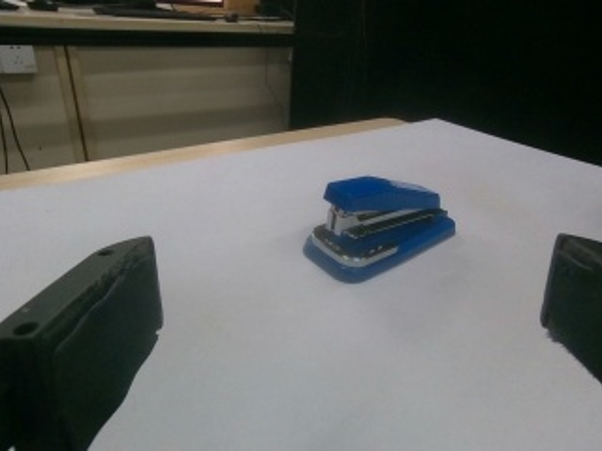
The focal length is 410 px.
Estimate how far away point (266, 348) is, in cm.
22.0
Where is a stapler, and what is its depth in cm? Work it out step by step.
Location: (386, 222)
Opposite edges: (304, 253), (429, 190)
Size in the image = √((429 - 304)² + (253 - 190)²) = 140 px
True size ≈ 11.1 cm
Distance from the camera = focal length × true size / size in the image = 410 × 11.1 / 140 = 32.5 cm
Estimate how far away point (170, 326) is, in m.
0.228
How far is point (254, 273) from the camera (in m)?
0.278
